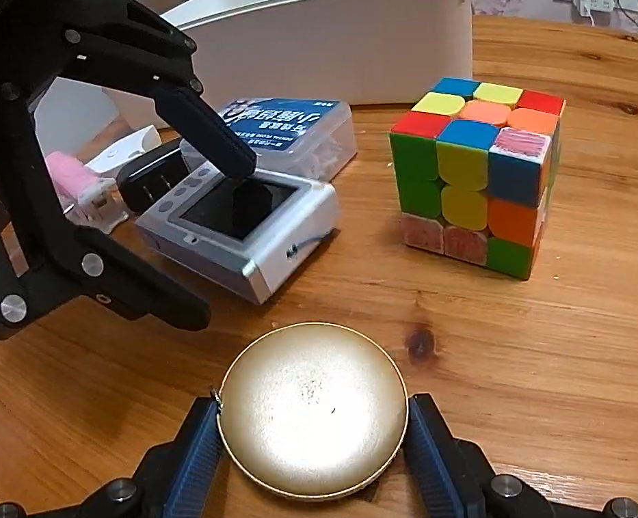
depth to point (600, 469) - 89 millimetres
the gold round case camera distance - 98 millimetres
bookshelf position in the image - not visible
